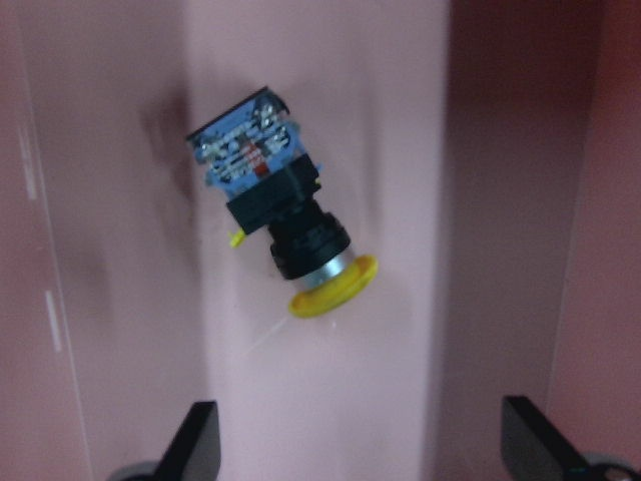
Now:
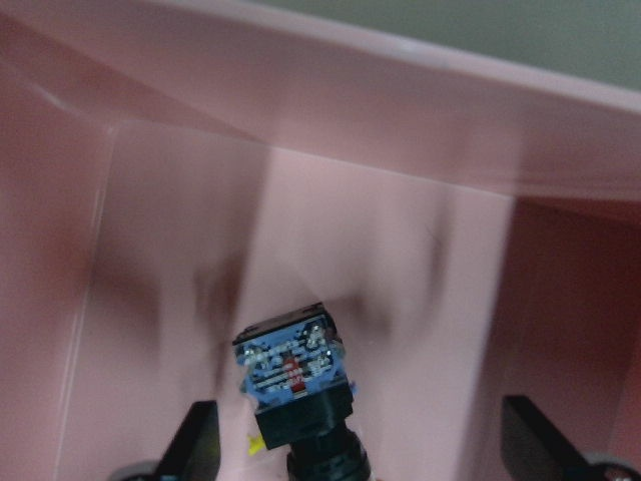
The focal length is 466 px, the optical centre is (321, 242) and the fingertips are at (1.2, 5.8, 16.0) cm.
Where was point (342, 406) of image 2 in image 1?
[307, 180]
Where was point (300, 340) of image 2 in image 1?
[252, 120]
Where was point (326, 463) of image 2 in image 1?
[303, 236]
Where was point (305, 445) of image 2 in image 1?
[283, 227]
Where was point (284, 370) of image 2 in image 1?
[243, 154]
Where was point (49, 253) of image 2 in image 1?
out of view
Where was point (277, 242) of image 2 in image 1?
[212, 44]
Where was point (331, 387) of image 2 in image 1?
[292, 161]
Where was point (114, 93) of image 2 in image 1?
out of view
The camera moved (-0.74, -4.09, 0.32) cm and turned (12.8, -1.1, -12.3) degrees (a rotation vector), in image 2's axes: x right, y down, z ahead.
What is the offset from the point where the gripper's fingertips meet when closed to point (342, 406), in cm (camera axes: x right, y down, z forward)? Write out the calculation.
Same point in image 1: (307, 180)
Lens distortion: small
Without the rotation = (307, 180) rotated by (-12.8, 1.1, 12.3) degrees = (318, 283)
Disparity in y = 283 - 406 = -123 px
Pixels from centre = 283 - 242 = 41 px
Depth = (focal length * move down - pixels from centre * move ahead) / disparity = (466 * (-4.09) - 41 * 0.32) / (-123) = (-1905.94 - 13.12) / (-123) = -1919.06 / (-123) = 15.6 cm
Right of the camera = (x - centre x) * depth / focal length = (342 - 321) * 15.6 / 466 = 0.7 cm
Down from the camera = (y - centre y) * depth / focal length = (406 - 242) * 15.6 / 466 = 5.5 cm
From the fingertips = (right, down, depth) - fingertips = (0.7, 5.5, 15.6) - (1.2, 5.8, 16.0) = (-0.5, -0.3, -0.4) cm
Between the fingers? yes
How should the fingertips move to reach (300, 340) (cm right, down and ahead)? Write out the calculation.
Same point in image 1: (252, 120)
Lens distortion: small
Without the rotation = (252, 120) rotated by (-12.8, 1.1, 12.3) degrees = (279, 216)
Disparity in y = 216 - 340 = -124 px
Pixels from centre = 216 - 242 = -26 px
Depth = (focal length * move down - pixels from centre * move ahead) / disparity = (466 * (-4.09) - (-26) * 0.32) / (-124) = (-1905.94 - (-8.32)) / (-124) = -1897.62 / (-124) = 15.3 cm
Right of the camera = (x - centre x) * depth / focal length = (300 - 321) * 15.3 / 466 = -0.7 cm
Down from the camera = (y - centre y) * depth / focal length = (340 - 242) * 15.3 / 466 = 3.2 cm
From the fingertips = (right, down, depth) - fingertips = (-0.7, 3.2, 15.3) - (1.2, 5.8, 16.0) = (-1.9, -2.6, -0.7) cm
Between the fingers? no
